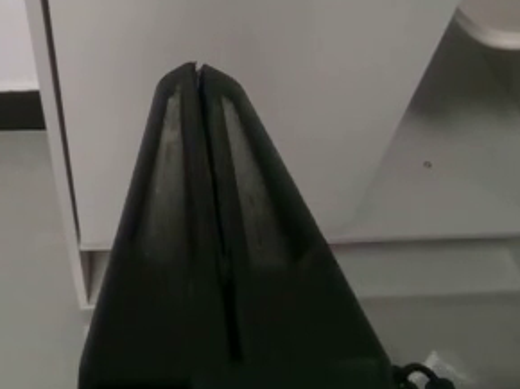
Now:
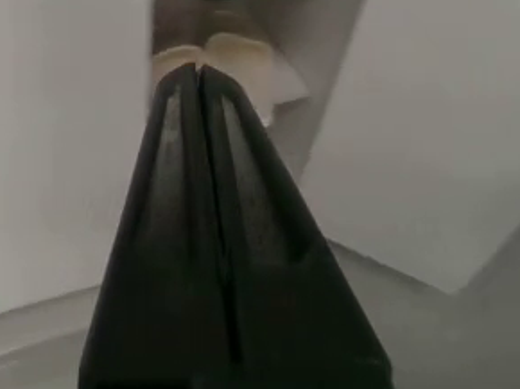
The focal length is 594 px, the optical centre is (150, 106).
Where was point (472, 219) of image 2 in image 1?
out of view
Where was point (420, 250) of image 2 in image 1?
out of view
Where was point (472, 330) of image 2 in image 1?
out of view
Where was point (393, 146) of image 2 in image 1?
out of view
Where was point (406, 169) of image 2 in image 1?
out of view
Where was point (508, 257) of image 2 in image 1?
out of view
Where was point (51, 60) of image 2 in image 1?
out of view
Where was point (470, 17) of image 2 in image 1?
out of view
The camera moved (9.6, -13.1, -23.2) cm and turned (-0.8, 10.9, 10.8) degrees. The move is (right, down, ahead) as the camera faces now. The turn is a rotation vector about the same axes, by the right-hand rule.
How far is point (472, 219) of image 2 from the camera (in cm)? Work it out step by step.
In image 1: out of view, so can't triangulate
Depth by eye ≈ 66.4 cm
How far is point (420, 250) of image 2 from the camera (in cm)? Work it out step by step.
In image 1: out of view, so can't triangulate
Depth by eye ≈ 73.8 cm
